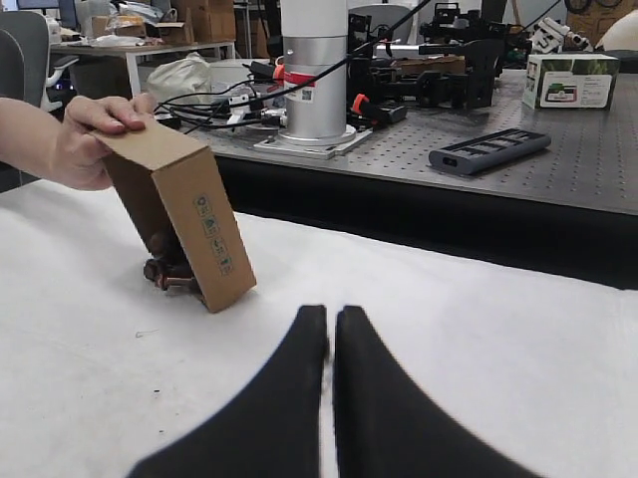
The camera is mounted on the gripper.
Input: Which is farther from the spot the photo was taken from, pixel (x=575, y=97) or pixel (x=582, y=250)? Answer in a sentence.
Output: Comparing pixel (x=575, y=97) with pixel (x=582, y=250), the object at greater depth is pixel (x=575, y=97).
Input: Has pixel (x=195, y=308) got more than 20 cm of space between it and the camera?
Output: yes
Input: what is distance between pixel (x=575, y=97) and pixel (x=137, y=360)
[centimetres] Answer in a sentence.
Output: Taking depth into account, pixel (x=575, y=97) and pixel (x=137, y=360) are 84.5 cm apart.
